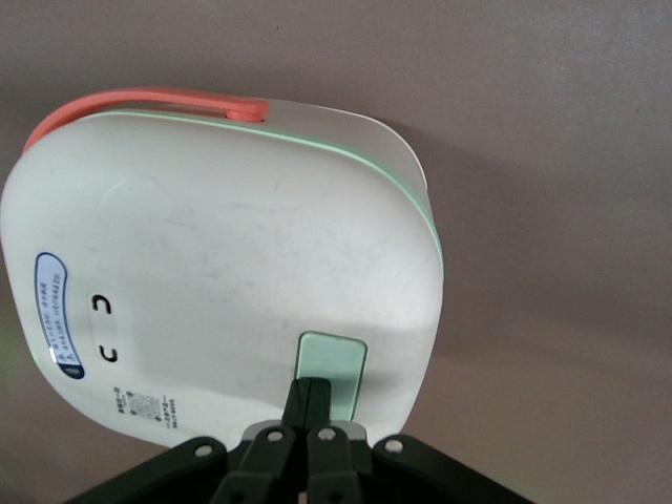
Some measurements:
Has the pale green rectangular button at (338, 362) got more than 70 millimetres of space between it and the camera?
Yes.

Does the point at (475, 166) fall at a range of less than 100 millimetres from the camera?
No.

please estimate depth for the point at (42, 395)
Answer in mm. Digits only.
481

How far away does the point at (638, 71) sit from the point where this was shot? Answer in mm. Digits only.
250

